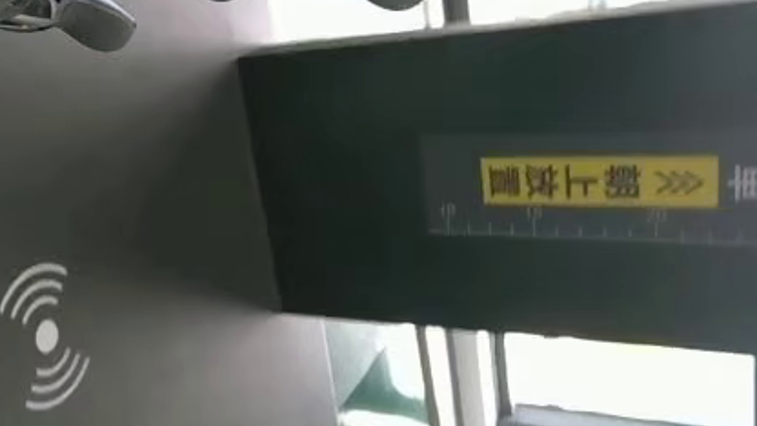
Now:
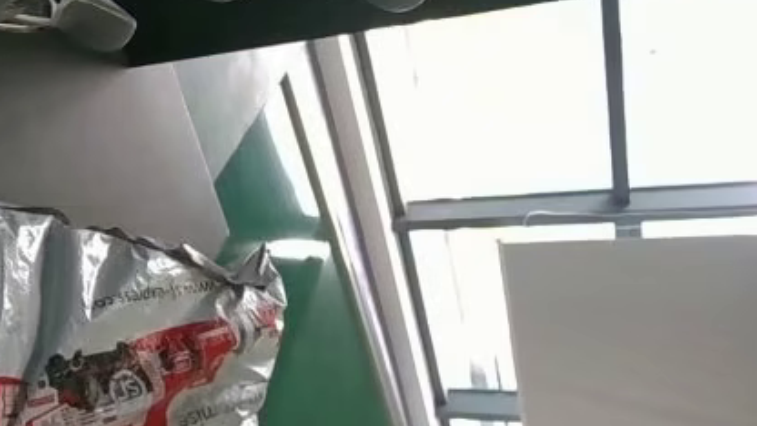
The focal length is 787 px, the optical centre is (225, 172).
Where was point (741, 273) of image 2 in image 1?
out of view
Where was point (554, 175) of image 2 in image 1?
[685, 406]
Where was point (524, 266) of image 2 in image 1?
out of view
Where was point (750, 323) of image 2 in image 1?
out of view
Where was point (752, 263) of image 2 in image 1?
out of view
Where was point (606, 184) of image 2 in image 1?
out of view
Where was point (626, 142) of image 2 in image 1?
out of view
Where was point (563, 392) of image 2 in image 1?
out of view
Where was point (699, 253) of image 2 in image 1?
out of view
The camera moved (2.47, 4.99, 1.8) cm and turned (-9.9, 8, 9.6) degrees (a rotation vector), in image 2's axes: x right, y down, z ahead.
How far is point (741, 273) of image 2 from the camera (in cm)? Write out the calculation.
In image 1: out of view, so can't triangulate
Estimated depth ≈ 201.2 cm
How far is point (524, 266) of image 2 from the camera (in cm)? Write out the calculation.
In image 1: out of view, so can't triangulate
Estimated depth ≈ 227.2 cm
